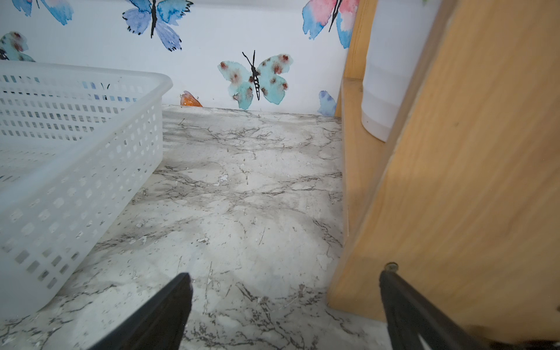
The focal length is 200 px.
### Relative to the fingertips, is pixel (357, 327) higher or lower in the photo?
lower

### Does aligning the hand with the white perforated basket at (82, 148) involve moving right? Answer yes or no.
no

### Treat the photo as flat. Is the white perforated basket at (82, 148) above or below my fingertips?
above

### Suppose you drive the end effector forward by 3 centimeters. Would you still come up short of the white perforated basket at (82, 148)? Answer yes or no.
yes

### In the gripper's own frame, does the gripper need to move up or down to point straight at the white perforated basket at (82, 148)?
up

